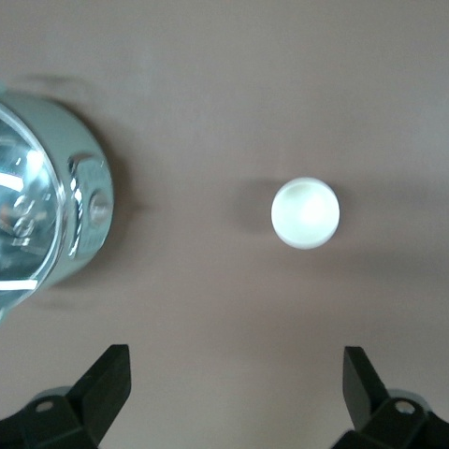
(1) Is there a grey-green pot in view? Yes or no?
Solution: yes
